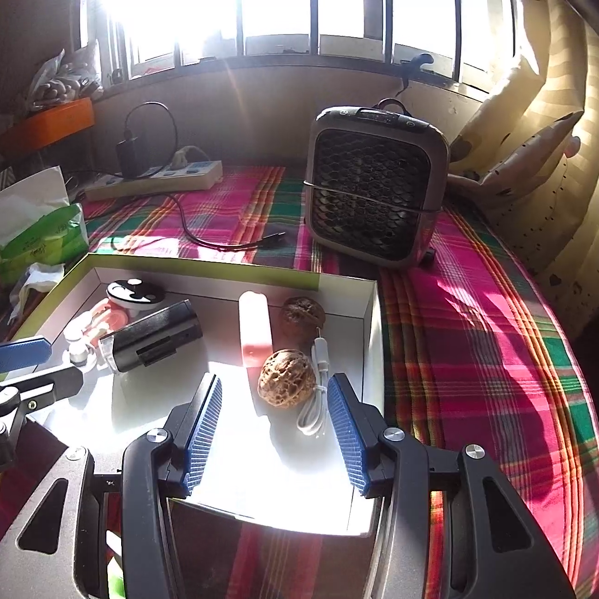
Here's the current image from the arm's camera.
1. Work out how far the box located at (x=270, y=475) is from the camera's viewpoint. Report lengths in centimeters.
12.5
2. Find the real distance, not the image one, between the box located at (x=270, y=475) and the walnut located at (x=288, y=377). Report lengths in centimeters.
5.2
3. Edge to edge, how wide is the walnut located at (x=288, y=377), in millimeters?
29
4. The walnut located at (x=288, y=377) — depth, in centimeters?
13.7
